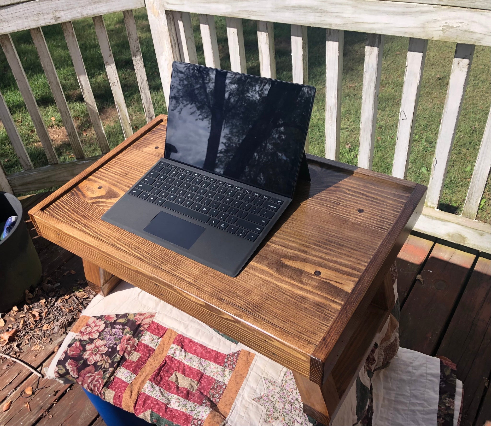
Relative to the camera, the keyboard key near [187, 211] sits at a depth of 4.3 feet.
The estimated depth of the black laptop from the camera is 4.4 feet.
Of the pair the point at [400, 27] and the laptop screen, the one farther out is the point at [400, 27].
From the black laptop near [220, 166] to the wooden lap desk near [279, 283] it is 1.0 feet.
